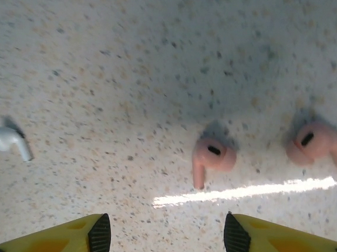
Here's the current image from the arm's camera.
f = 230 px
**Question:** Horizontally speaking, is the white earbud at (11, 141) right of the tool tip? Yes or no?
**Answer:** no

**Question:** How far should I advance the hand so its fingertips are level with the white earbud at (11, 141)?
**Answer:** ~0.084 meters

